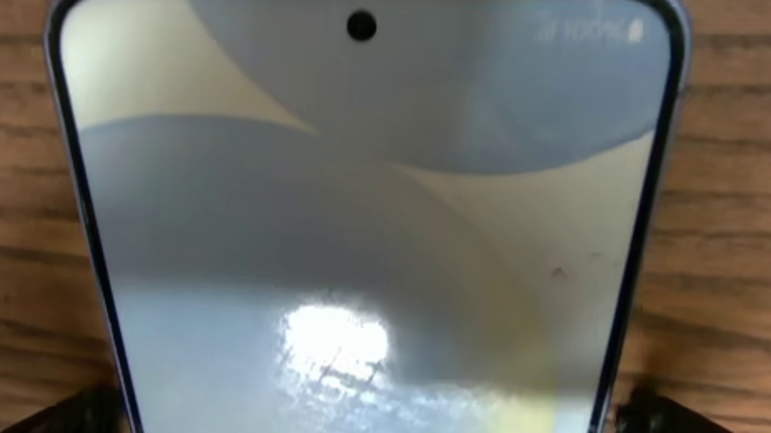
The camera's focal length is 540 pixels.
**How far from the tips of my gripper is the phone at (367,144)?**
About 0.050m.

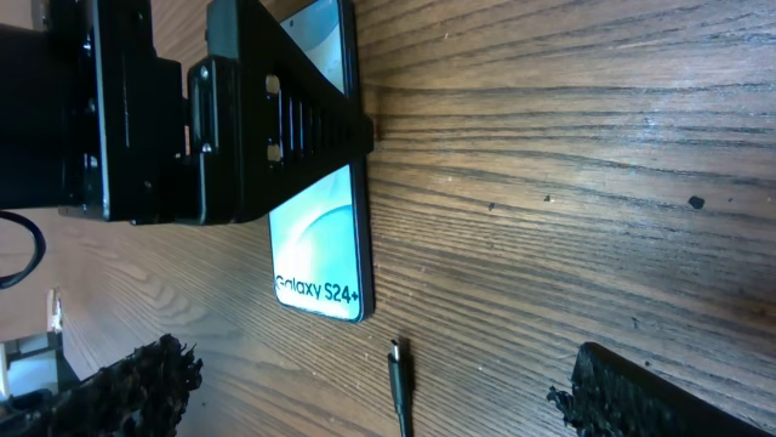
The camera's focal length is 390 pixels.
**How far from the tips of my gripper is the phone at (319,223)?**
About 0.116m.

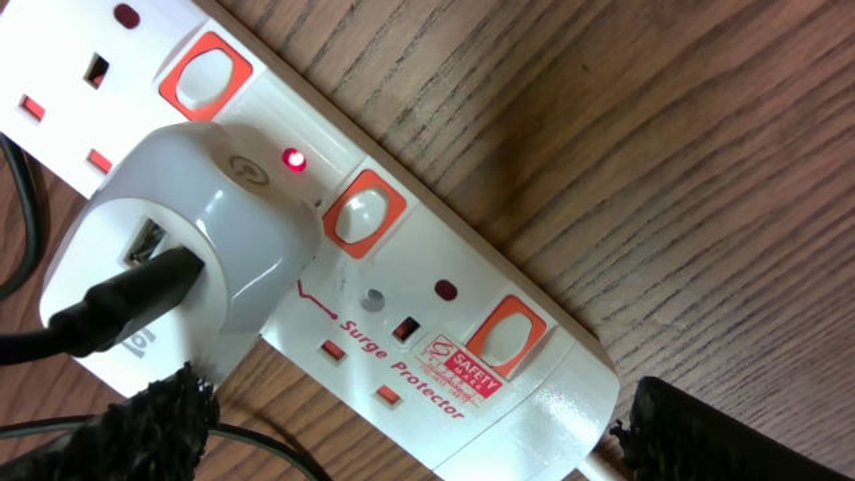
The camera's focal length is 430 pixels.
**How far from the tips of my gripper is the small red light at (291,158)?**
About 0.069m.

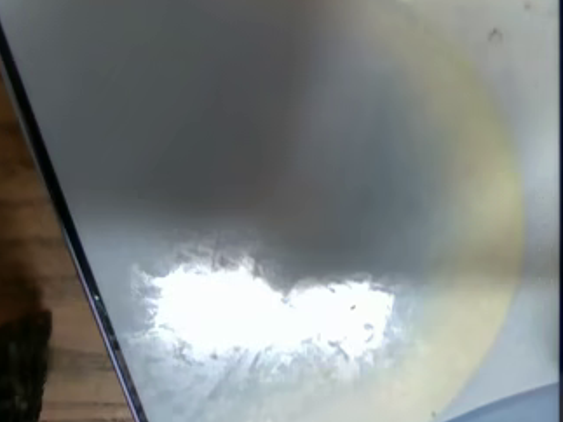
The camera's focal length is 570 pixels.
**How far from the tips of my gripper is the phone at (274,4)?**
About 0.058m.

